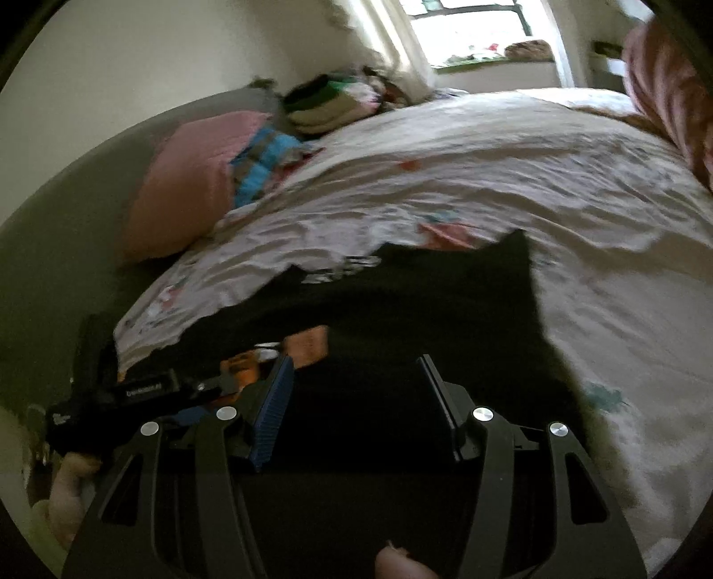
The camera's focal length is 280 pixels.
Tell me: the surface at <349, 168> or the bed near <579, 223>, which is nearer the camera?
the bed near <579, 223>

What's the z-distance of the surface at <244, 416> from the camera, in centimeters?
about 7.6 cm

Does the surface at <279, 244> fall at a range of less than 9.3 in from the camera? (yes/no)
no

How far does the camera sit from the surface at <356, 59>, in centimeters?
about 178.8 cm

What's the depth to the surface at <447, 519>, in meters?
about 0.104 m

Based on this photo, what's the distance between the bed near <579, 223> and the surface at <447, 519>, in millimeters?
about 304 mm

